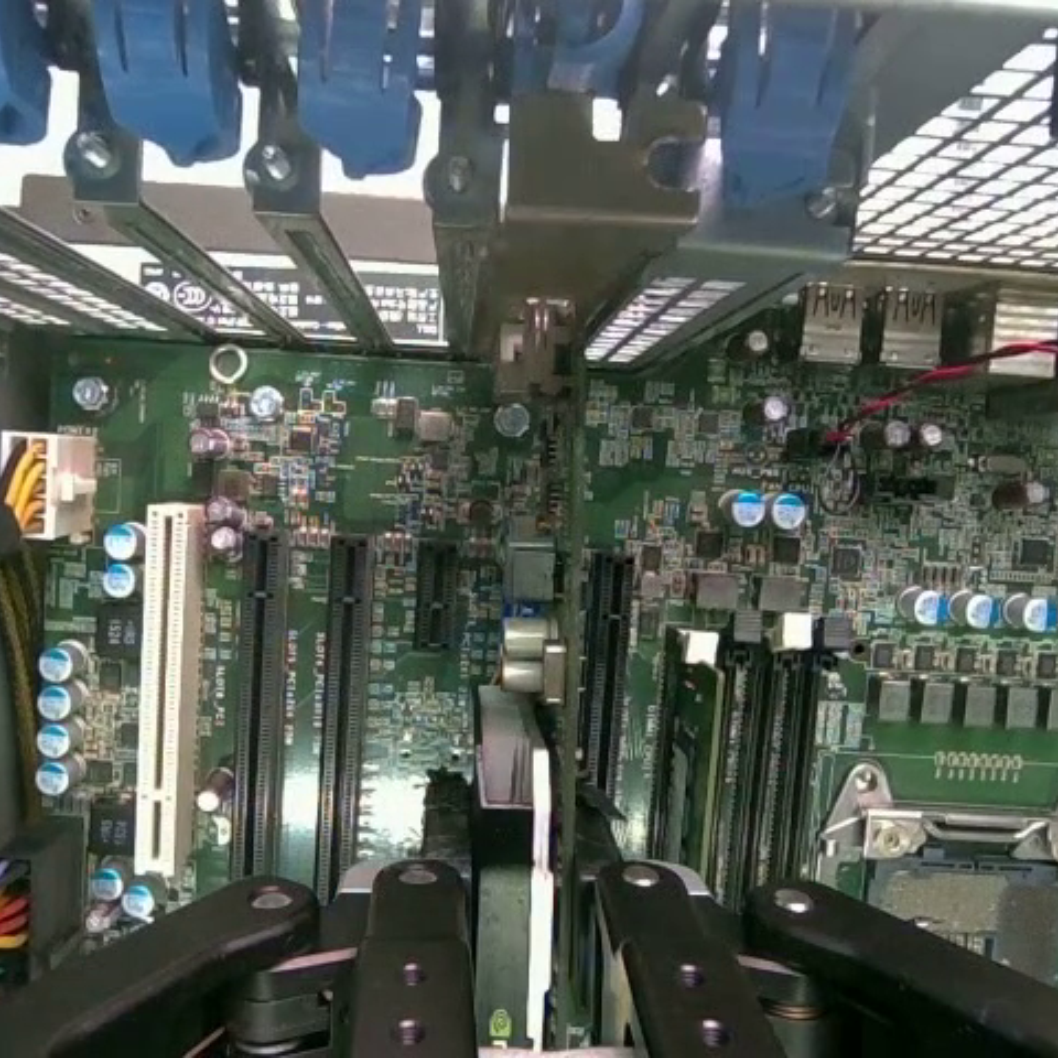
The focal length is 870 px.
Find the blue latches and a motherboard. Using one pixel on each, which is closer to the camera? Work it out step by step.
Blue latches: at (353, 80), depth ≈ 8.4 cm
Motherboard: at (386, 477), depth ≈ 20.8 cm
Depths: 8.4 < 20.8
Answer: blue latches
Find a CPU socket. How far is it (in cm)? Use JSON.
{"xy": [968, 849], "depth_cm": 21.4}
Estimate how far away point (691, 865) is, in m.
0.21
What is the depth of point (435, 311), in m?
0.20
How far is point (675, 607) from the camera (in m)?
0.21
